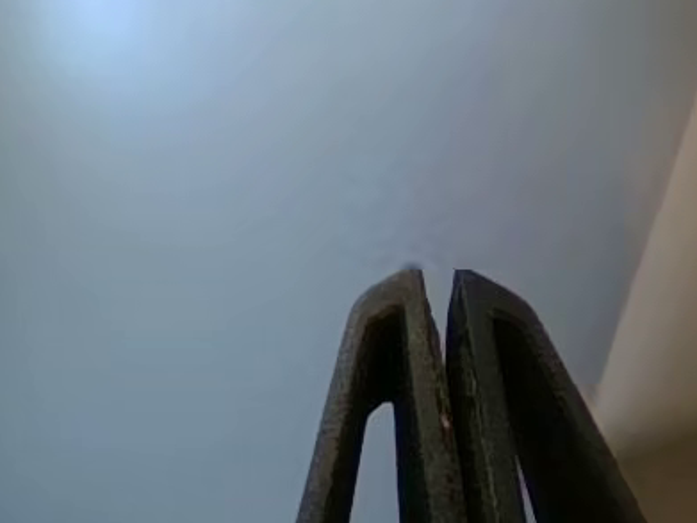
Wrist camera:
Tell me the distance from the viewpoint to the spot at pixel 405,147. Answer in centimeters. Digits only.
63
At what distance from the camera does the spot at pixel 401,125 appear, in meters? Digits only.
0.62
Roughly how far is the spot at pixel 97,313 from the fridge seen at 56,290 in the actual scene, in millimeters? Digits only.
32
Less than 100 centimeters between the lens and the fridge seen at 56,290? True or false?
true
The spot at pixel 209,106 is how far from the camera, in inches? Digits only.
22
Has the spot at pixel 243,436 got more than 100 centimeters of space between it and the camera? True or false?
false
